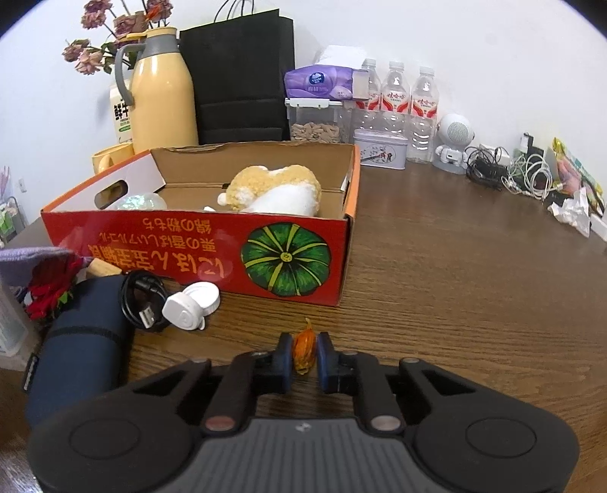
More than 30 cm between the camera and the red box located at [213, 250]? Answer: Nope.
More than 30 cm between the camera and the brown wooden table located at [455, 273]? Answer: Nope.
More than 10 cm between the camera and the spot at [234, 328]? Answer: Yep.
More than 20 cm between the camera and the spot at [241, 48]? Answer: Yep.
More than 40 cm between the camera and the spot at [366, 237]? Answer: Nope.
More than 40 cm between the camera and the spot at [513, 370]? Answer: Nope.
